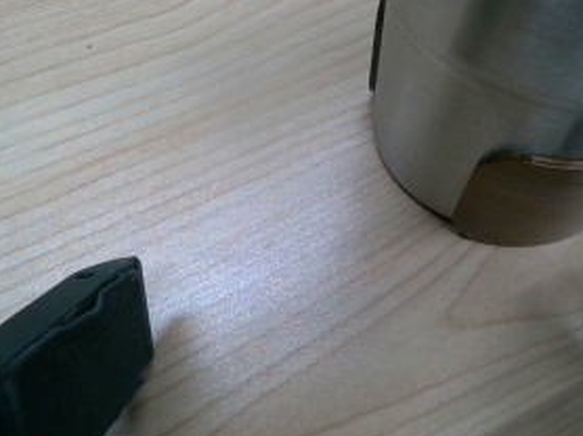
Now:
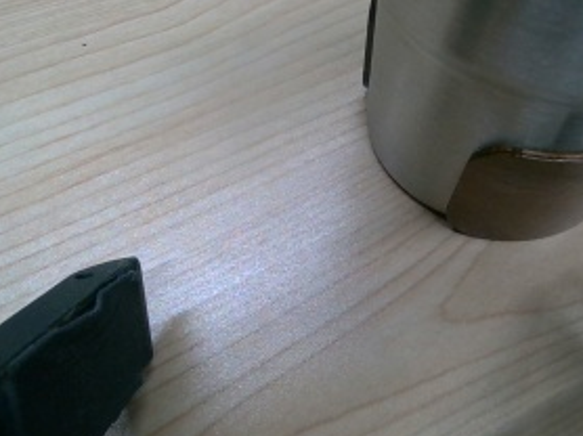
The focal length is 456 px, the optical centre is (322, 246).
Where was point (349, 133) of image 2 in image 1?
[355, 137]
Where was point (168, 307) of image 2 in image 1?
[173, 310]
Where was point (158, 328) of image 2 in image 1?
[163, 332]
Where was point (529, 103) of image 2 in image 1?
[539, 110]
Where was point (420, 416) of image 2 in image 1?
[426, 422]
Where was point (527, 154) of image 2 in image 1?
[535, 160]
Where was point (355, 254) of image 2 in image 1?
[361, 259]
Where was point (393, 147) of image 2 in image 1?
[399, 152]
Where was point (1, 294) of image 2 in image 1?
[5, 297]
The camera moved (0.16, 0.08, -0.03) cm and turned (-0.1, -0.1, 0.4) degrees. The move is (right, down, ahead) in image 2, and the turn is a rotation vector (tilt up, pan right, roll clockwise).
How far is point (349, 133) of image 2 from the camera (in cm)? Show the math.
Match in image 1: (355, 137)
Lens distortion: small
With the camera's turn undone = (355, 137) rotated by (0.1, 0.1, -0.4) degrees = (355, 136)
Parallax in x = 355 - 349 = 6 px, too small to triangulate
Depth: about 12.4 cm
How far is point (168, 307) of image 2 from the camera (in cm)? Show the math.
Match in image 1: (173, 310)
Lens distortion: small
With the camera's turn undone = (173, 310) rotated by (0.1, 0.1, -0.4) degrees = (174, 310)
Parallax in x = 174 - 168 = 6 px, too small to triangulate
Depth: about 10.2 cm
